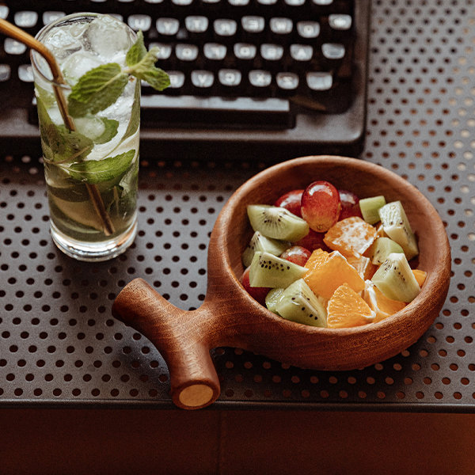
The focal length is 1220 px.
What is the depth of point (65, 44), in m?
0.636
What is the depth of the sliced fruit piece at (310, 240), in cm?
68.1
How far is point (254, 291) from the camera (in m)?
0.658
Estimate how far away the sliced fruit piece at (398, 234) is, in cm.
66.9
